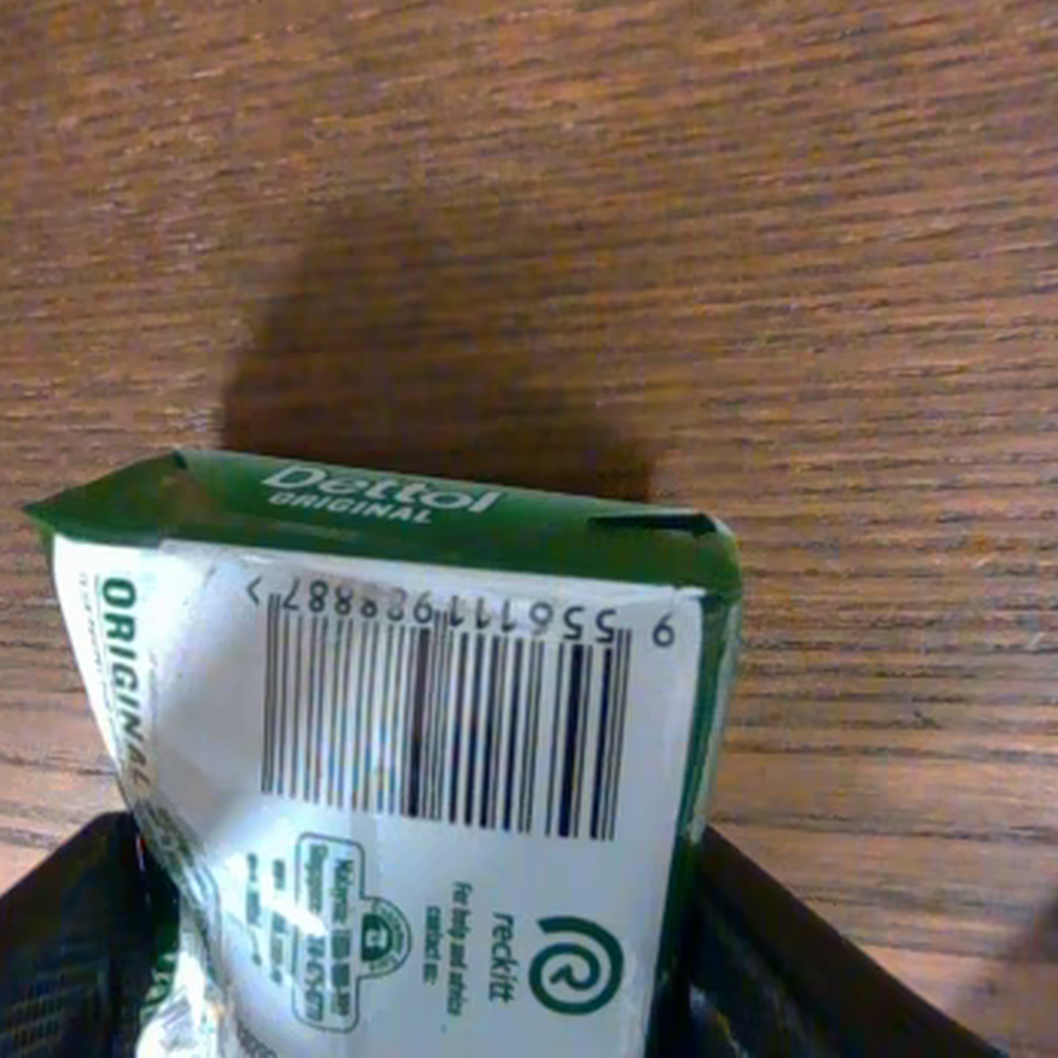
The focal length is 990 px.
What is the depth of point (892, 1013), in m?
0.058
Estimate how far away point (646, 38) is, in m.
0.080
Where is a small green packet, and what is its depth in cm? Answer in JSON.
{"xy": [405, 661], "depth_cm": 6.6}
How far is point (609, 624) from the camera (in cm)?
6.2
